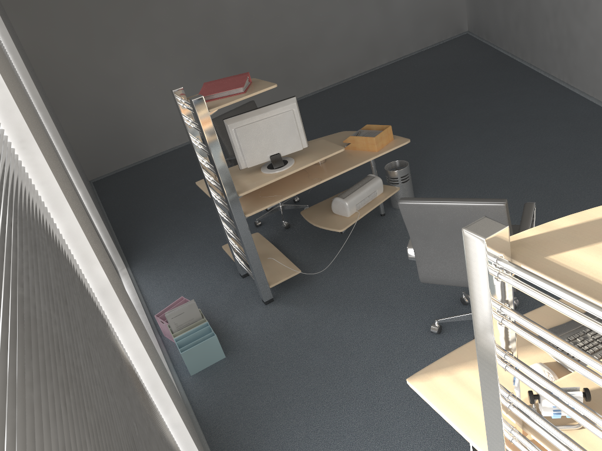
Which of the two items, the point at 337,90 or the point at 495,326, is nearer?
the point at 495,326

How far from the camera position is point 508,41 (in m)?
7.58

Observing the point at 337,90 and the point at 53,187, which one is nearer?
the point at 53,187

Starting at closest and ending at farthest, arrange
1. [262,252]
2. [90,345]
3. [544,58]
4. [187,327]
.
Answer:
[90,345] < [187,327] < [262,252] < [544,58]

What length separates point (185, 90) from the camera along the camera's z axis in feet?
24.7

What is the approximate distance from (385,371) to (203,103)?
1897 millimetres

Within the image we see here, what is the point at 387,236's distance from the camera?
13.8ft

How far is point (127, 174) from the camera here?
7.28 meters

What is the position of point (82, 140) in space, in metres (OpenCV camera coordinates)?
(-2.99, -1.17, 7.14)

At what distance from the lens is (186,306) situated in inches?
137

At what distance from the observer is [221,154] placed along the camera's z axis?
3267 mm

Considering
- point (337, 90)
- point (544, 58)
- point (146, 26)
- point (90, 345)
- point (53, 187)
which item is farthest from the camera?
point (337, 90)

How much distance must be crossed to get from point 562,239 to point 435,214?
1213 millimetres

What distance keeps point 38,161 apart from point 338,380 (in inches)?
80.8

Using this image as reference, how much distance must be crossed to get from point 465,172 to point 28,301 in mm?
4487

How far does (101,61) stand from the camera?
22.7 feet

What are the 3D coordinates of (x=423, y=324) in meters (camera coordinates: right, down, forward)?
(0.76, 0.61, 3.23)

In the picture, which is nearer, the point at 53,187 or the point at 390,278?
the point at 53,187

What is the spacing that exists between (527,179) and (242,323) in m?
2.67

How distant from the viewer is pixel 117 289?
2035 mm

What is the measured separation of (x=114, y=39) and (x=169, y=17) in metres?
0.80

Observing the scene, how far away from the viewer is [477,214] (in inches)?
91.5

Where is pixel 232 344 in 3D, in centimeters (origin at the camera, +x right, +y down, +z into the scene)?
(-46, 80, 352)
